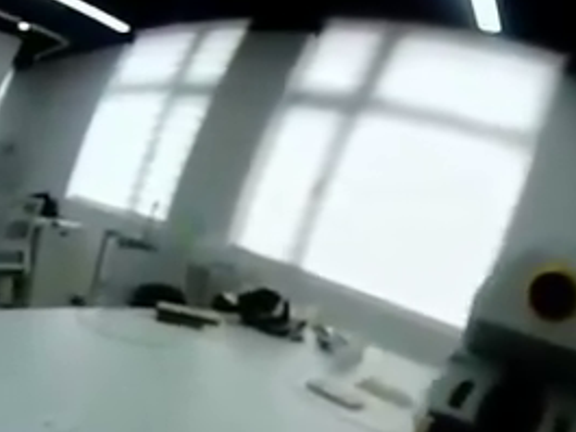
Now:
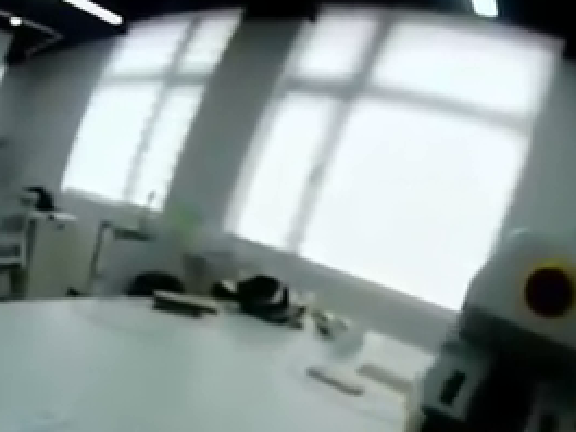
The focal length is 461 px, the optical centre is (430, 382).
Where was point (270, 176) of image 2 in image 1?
[274, 189]
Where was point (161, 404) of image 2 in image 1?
[163, 416]
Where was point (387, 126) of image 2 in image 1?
[391, 140]
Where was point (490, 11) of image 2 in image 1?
[493, 26]
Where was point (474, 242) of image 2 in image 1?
[477, 257]
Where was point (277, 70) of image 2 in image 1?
[282, 82]
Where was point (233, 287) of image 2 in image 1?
[235, 300]
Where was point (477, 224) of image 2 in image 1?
[479, 240]
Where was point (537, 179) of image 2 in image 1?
[540, 195]
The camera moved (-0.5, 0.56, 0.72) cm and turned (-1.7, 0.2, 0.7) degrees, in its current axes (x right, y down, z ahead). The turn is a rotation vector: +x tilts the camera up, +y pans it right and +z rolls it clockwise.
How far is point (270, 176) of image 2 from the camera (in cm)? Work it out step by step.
In image 1: (274, 189)
Lens distortion: too large to triangulate
Depth by eye ≈ 251.8 cm
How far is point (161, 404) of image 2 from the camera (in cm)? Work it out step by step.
In image 1: (163, 416)
Lens distortion: too large to triangulate
Depth by eye ≈ 69.0 cm
